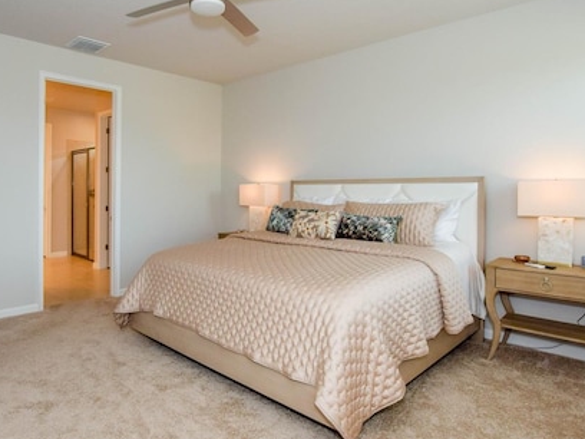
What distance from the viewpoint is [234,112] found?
17.3 feet

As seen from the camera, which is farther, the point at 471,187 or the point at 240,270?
the point at 471,187

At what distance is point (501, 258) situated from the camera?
341 cm

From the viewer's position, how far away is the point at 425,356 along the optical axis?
264 cm

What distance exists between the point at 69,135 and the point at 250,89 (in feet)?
11.6

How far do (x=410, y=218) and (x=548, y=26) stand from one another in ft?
5.52

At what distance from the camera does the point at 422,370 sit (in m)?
2.64

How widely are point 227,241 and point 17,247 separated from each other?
202 cm

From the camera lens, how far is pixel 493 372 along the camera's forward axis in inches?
118

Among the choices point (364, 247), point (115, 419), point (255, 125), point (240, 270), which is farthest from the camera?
point (255, 125)

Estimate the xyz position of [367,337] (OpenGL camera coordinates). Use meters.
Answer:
(0.33, -0.54, -2.04)

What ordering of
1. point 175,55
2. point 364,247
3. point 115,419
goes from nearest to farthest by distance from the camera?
point 115,419 → point 364,247 → point 175,55

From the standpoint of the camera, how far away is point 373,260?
8.93ft

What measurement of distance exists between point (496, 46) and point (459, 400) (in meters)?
2.60

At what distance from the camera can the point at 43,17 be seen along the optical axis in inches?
118

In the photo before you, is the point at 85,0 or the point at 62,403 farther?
the point at 85,0

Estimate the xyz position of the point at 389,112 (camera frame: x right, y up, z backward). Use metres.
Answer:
(0.88, 1.01, -4.01)

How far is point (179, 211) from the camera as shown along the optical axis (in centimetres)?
501

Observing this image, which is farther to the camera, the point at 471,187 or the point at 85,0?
the point at 471,187

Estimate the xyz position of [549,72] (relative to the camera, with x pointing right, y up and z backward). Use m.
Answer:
(1.83, 1.08, -3.25)

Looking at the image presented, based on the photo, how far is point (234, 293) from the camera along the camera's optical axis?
240 centimetres

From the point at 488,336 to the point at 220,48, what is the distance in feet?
11.2

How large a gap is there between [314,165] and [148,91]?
6.83 ft
